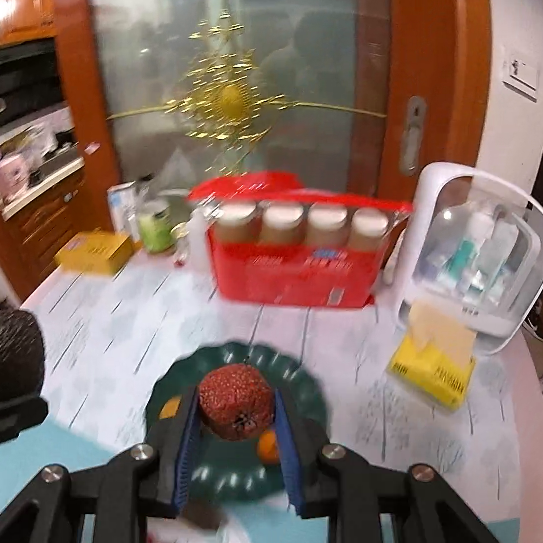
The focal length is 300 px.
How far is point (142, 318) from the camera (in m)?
0.54
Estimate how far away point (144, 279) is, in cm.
62.2
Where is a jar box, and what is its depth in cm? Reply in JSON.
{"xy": [295, 272], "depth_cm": 47.0}
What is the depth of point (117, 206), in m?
0.67
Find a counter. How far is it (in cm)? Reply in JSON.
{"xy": [97, 341], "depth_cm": 50.7}
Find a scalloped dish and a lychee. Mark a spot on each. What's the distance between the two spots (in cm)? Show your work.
Scalloped dish: at (305, 386), depth ≈ 40.7 cm
Lychee: at (235, 401), depth ≈ 10.6 cm
Offset in the image plane ≈ 11.8 cm
Depth offset = 40.7 − 10.6 = 30.1 cm
Straight-line distance = √(offset in the image plane² + depth offset²) = √(11.8² + 30.1²) = 32.3 cm
